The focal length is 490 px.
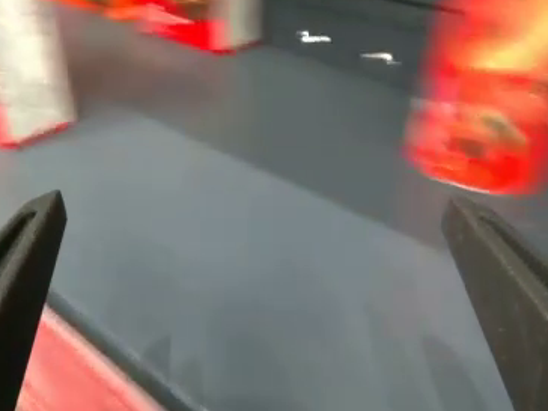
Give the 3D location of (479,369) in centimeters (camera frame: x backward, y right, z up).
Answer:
(-21.1, 8.4, -6.8)

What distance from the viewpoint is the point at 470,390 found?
0.665ft

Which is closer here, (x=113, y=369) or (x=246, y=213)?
(x=113, y=369)

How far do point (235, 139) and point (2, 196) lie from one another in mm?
146

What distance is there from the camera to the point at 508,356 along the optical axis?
10.1cm

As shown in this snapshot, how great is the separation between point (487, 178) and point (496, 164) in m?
0.010

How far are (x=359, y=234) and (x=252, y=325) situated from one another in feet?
0.274

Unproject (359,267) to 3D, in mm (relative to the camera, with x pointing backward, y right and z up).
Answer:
(-248, 41, -31)

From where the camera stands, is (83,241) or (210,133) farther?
(210,133)

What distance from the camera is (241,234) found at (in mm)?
257

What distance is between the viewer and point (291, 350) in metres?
0.207

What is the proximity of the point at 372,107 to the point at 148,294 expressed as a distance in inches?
8.70

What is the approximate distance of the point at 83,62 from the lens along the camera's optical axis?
15.77 inches

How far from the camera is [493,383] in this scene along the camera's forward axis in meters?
0.207

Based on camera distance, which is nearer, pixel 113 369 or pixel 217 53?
pixel 113 369

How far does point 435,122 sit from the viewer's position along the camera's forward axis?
0.295 metres

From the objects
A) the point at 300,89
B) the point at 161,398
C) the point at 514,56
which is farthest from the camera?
the point at 300,89

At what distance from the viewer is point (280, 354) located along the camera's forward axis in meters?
0.205

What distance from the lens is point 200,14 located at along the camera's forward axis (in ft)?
1.380

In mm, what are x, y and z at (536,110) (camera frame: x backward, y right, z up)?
(-266, 132, 48)

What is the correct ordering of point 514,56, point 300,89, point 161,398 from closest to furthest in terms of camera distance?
point 161,398 → point 514,56 → point 300,89

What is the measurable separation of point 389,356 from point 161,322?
98 mm

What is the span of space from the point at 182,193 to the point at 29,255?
0.184m
